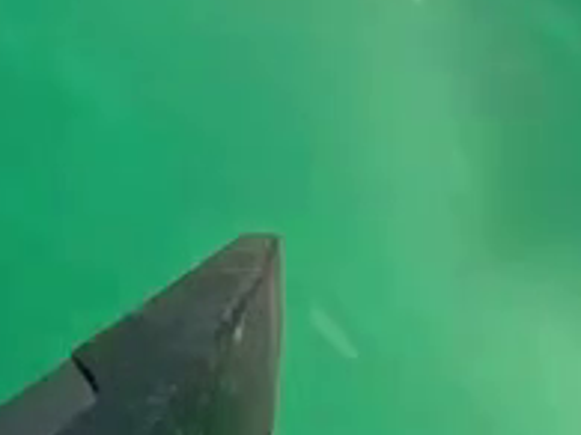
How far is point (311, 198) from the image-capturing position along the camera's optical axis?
11.31 inches

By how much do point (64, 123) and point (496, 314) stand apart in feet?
0.493

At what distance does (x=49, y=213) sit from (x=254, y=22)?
0.093m

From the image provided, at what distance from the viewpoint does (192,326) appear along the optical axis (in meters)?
0.083

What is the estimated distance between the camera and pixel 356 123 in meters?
0.281

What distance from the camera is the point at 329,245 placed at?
286 mm

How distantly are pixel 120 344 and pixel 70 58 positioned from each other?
0.251m

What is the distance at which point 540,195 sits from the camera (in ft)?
0.857

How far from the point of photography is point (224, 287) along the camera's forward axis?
0.302 feet

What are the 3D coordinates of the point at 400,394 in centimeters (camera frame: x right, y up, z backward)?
(3.2, -5.0, -27.9)

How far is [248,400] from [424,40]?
7.70 inches

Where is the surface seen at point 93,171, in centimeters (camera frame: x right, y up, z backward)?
(-6.1, 1.5, -31.6)

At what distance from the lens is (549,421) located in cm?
26.3

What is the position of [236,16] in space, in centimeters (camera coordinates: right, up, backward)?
(-1.6, 6.1, -29.4)

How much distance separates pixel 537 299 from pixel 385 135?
63 mm

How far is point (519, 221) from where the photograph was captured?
0.865 ft

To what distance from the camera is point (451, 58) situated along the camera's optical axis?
269mm
